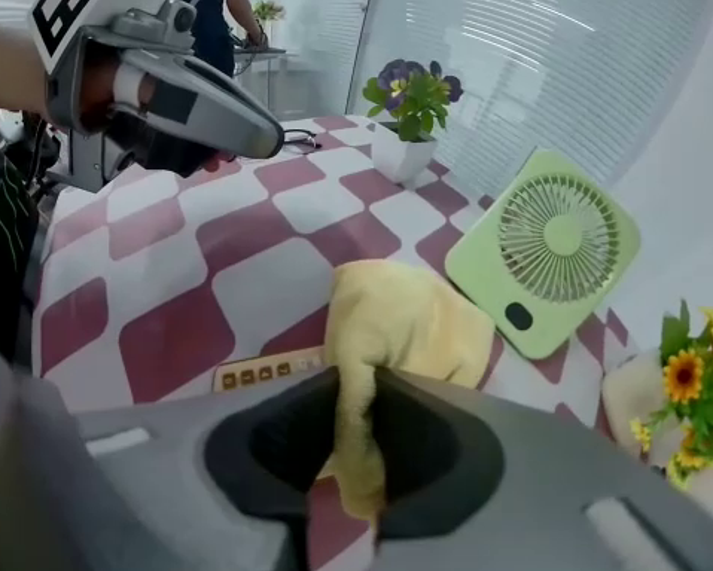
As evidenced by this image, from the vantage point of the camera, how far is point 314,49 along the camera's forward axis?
815 millimetres

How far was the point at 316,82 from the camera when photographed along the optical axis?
94.3 cm

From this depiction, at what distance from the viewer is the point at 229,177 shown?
23.3 cm

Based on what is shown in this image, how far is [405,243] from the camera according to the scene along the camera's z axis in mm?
228

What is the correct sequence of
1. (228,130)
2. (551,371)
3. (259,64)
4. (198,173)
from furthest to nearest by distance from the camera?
(259,64) → (198,173) → (551,371) → (228,130)

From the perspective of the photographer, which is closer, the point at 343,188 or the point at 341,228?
the point at 341,228

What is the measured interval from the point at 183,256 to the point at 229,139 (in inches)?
4.74

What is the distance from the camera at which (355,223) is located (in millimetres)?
229

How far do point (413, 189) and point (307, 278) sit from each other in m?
0.204

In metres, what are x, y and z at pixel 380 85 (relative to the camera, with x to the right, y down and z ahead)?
(0.028, -0.238, 0.206)

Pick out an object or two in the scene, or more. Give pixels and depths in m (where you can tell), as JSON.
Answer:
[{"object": "tan calculator", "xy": [271, 371], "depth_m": 0.128}, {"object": "yellow cloth", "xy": [411, 317]}]

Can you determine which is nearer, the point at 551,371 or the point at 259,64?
the point at 551,371

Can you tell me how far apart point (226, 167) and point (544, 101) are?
2.505 feet

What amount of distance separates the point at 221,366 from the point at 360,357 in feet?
0.278

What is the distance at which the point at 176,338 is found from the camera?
13.6 cm

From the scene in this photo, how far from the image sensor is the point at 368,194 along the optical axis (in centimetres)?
26.2

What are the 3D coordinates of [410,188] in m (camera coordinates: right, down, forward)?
(0.075, -0.135, 0.290)

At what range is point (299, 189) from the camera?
0.797ft
